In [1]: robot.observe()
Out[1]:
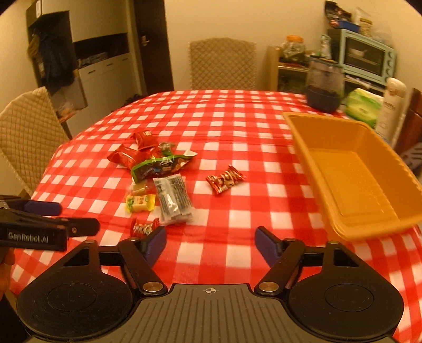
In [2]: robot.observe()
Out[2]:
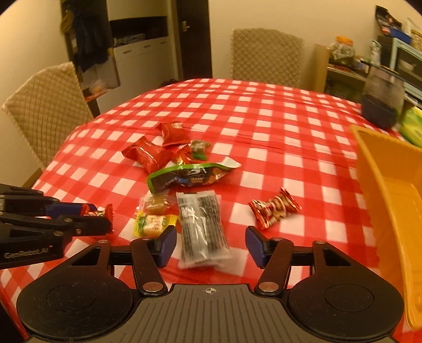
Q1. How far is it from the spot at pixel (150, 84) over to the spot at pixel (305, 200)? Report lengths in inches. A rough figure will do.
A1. Straight-line distance, the spot at pixel (150, 84) to the spot at pixel (305, 200): 111 inches.

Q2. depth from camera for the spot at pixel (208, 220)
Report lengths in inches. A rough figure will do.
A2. The spot at pixel (208, 220) appears at a camera distance of 7 inches.

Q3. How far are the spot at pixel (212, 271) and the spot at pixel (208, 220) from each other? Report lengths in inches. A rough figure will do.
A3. The distance of the spot at pixel (212, 271) from the spot at pixel (208, 220) is about 2 inches.

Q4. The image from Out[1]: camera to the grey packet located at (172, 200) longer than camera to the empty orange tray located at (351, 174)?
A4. no

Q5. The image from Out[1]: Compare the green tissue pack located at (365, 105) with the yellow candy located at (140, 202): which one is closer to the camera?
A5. Between the green tissue pack located at (365, 105) and the yellow candy located at (140, 202), the one closer to the camera is the yellow candy.

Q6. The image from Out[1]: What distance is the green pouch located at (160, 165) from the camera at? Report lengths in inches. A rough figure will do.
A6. The camera sees the green pouch located at (160, 165) at a depth of 12 inches.

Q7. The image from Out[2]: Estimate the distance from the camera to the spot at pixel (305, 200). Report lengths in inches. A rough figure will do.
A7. The spot at pixel (305, 200) is at a depth of 9 inches.

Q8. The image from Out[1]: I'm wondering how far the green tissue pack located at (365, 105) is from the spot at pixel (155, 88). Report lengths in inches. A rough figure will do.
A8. Going straight from the spot at pixel (155, 88) to the green tissue pack located at (365, 105) covers 128 inches.

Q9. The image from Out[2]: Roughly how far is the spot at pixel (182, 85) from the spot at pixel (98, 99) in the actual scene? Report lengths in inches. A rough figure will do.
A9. In the real scene, the spot at pixel (182, 85) and the spot at pixel (98, 99) are separated by 67 inches, point to point.

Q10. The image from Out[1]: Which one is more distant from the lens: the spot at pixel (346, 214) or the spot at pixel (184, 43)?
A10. Between the spot at pixel (346, 214) and the spot at pixel (184, 43), the one lying at greater depth is the spot at pixel (184, 43).

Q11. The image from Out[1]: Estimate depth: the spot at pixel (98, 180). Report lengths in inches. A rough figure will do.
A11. The image puts the spot at pixel (98, 180) at a depth of 13 inches.

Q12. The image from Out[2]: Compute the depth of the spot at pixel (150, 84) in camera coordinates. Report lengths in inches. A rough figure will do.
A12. In camera coordinates, the spot at pixel (150, 84) has a depth of 97 inches.

